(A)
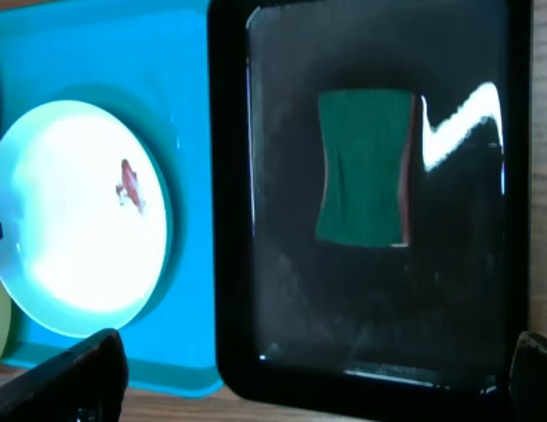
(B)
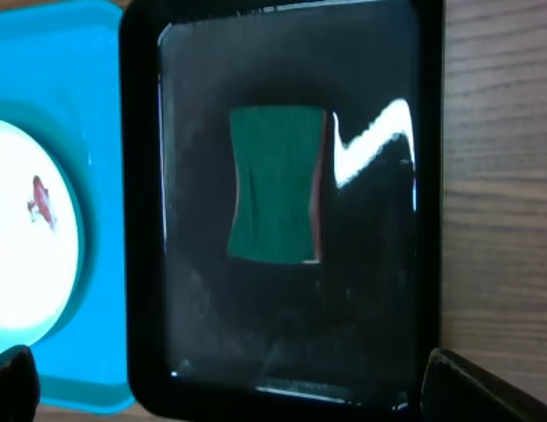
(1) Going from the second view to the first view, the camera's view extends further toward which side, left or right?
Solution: left
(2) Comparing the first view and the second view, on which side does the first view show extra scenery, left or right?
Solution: left
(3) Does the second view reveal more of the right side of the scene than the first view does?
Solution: yes
